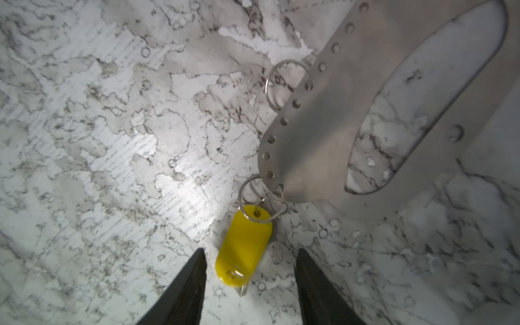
Operator: Using the camera on my hand, how far up or down is the yellow tag near <243, 244> from where I point, in millimetres?
Robot: up by 3 millimetres
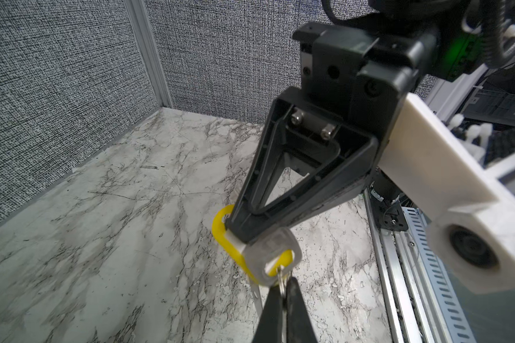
Operator: Using the camera on my hand, how far up or down is the yellow plastic tag near <233, 249> from where I point, in millimetres?
Robot: up by 13 millimetres
